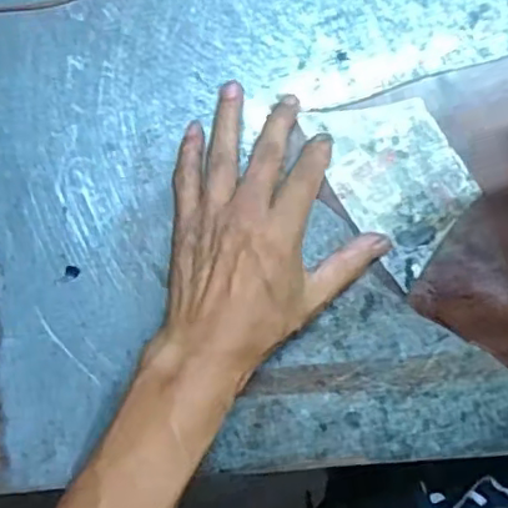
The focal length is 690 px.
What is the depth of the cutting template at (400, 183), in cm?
42.1
